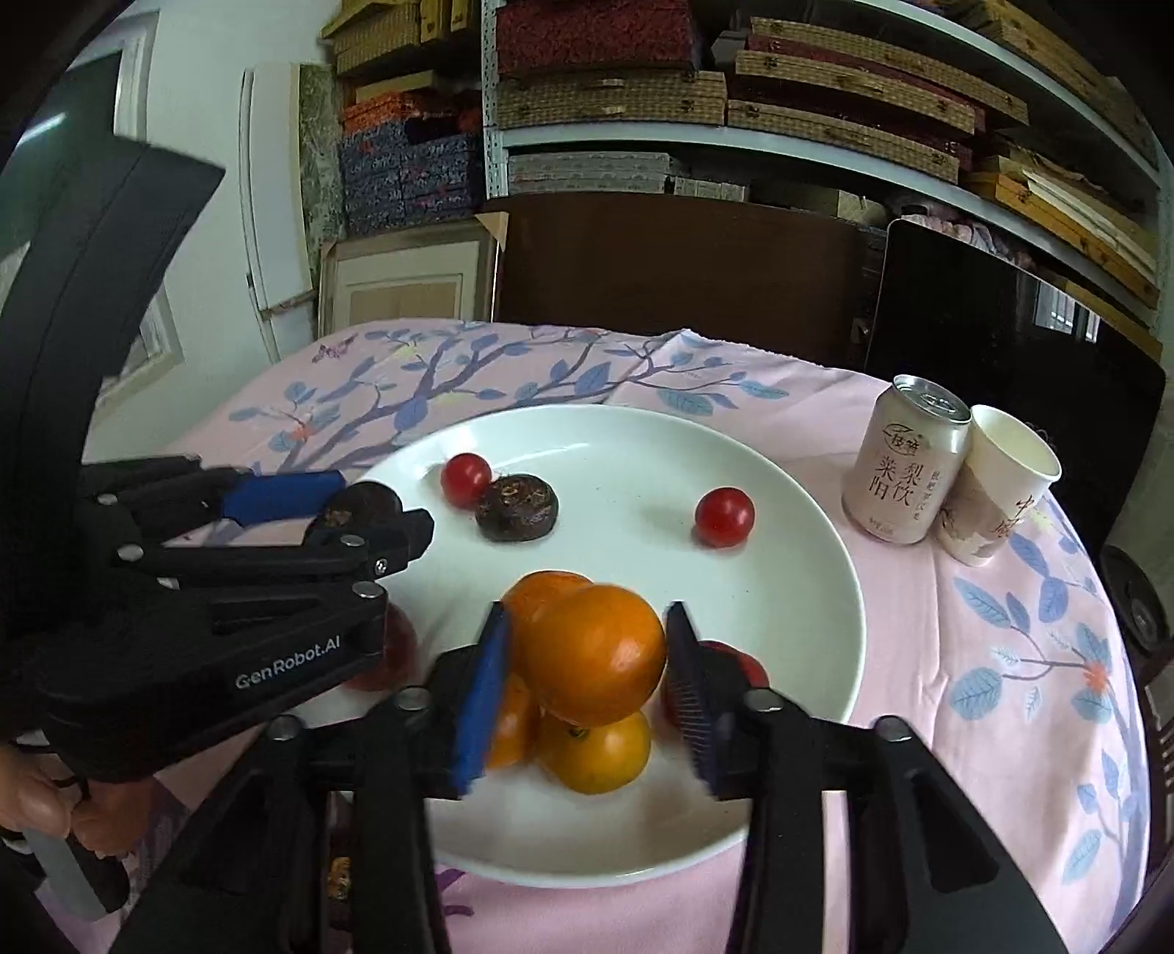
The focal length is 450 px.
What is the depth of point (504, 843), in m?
0.112
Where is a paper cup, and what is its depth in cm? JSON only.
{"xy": [976, 494], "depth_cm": 19.0}
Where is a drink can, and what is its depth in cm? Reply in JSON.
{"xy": [910, 455], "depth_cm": 19.6}
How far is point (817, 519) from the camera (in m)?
0.202
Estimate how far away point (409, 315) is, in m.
1.063
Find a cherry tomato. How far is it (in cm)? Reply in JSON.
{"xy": [723, 518], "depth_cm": 21.2}
